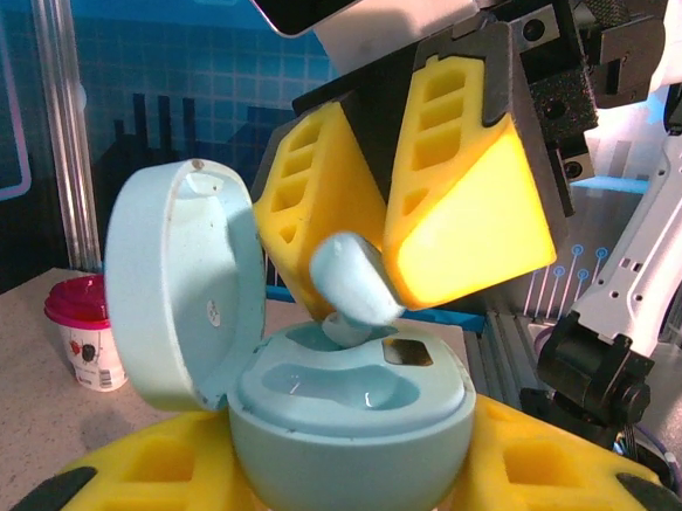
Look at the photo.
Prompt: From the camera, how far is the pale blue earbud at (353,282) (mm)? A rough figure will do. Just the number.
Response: 82

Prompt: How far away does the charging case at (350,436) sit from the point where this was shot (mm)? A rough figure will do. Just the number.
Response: 58

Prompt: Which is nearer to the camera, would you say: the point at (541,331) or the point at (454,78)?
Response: point at (454,78)

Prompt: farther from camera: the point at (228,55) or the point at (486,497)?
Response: point at (228,55)

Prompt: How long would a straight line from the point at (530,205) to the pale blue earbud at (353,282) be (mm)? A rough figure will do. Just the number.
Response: 38

